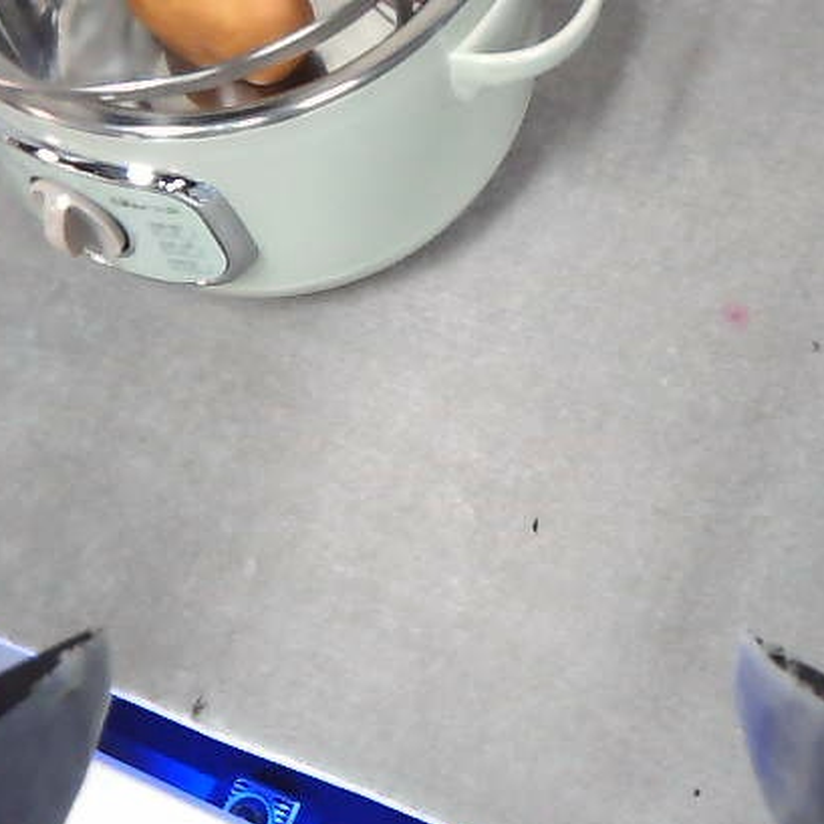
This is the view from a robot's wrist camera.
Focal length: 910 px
**Question:** What's the left-right separation from the fingertips to the pot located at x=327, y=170?
**Answer:** 4.1 cm left.

**Question:** Along the hand's own axes, what displacement gets it to the orange-brown potato?
**Answer:** 8.6 cm left / 10.7 cm up / 28.2 cm forward.

**Question:** How far does the hand have to reach forward to get level with the pot?
**Answer:** About 23.3 cm.

